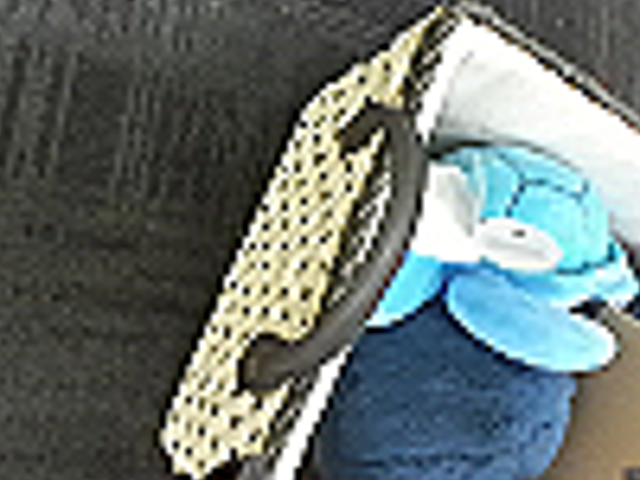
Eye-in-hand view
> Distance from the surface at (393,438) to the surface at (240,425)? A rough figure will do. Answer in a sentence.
The straight-line distance between the surface at (240,425) and the surface at (393,438) is 8 centimetres.
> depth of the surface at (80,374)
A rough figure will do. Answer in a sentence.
The surface at (80,374) has a depth from the camera of 36 centimetres.
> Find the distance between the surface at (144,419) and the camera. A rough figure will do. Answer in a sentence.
By my estimate, the surface at (144,419) is 38 centimetres from the camera.
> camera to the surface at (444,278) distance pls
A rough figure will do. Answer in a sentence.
In camera coordinates, the surface at (444,278) has a depth of 33 centimetres.
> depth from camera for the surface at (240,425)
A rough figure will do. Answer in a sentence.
The surface at (240,425) lies at roughly 28 centimetres from the camera.
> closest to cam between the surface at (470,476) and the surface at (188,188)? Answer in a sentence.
For the surface at (470,476) versus the surface at (188,188), closer to the camera is the surface at (470,476).
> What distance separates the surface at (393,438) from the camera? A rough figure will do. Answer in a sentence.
Looking through the camera, the surface at (393,438) is about 29 centimetres away.
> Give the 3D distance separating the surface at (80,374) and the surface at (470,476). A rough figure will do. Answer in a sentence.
Measured point to point, the surface at (80,374) and the surface at (470,476) are 24 centimetres apart.
